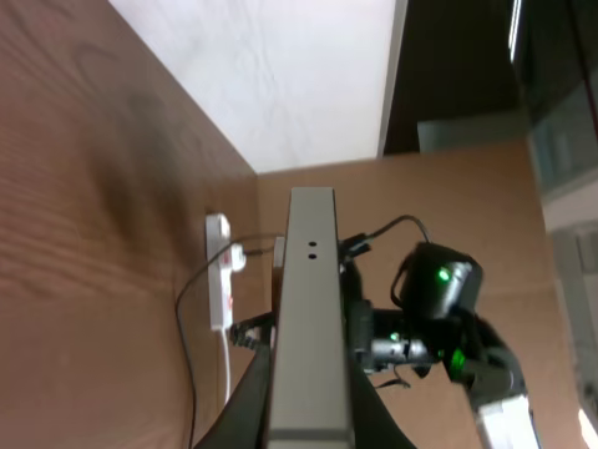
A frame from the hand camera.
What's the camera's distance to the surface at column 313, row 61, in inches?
roughly 26.0 in
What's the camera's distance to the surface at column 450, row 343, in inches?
roughly 15.5 in
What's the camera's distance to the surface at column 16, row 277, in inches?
roughly 12.8 in
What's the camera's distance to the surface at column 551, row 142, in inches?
roughly 110.7 in
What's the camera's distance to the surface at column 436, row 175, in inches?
roughly 42.4 in
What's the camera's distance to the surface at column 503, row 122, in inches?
roughly 45.7 in
